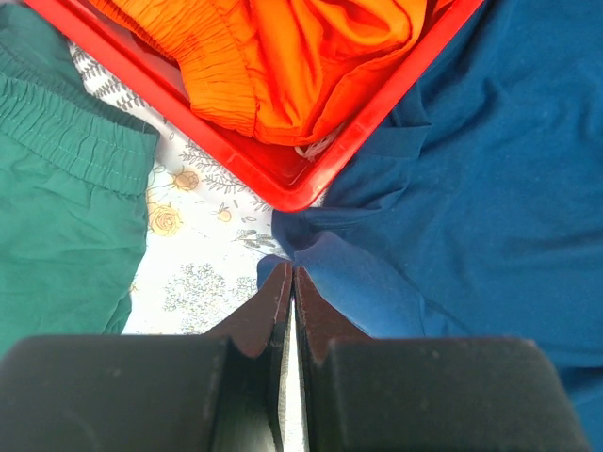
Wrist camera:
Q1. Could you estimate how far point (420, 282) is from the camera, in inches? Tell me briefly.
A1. Looking through the camera, point (420, 282) is about 12.6 in away.

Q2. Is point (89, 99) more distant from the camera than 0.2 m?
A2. yes

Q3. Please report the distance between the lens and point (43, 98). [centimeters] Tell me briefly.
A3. Measured from the camera, point (43, 98) is 25.9 cm away.

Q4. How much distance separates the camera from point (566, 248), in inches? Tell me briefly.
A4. The camera is separated from point (566, 248) by 12.5 in.

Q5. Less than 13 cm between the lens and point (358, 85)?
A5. no

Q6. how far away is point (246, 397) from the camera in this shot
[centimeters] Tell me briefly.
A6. Relative to the camera, point (246, 397) sits at a depth of 4.9 cm.

